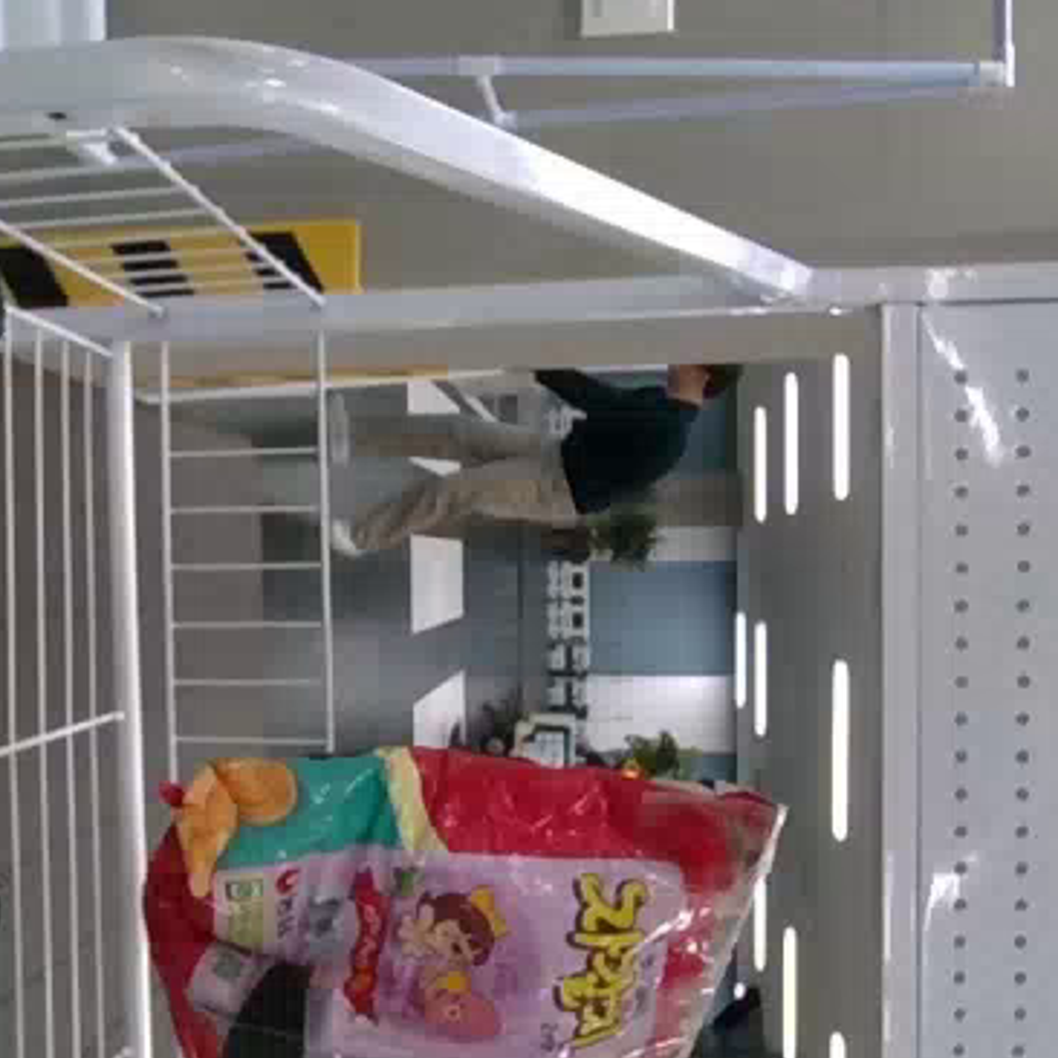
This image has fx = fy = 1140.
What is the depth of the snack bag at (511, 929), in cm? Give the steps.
Real size ~ 20.8 cm
Edge pixels: (145, 898), (730, 948)
Apparent size = sqrt((730 - 145)**2 + (948 - 898)**2) = 587 px
Depth = focal length * real size / apparent size = 1140 * 20.8 / 587 = 40.4 cm
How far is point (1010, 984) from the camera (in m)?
0.48
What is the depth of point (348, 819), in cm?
39.5
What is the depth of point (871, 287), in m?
0.48
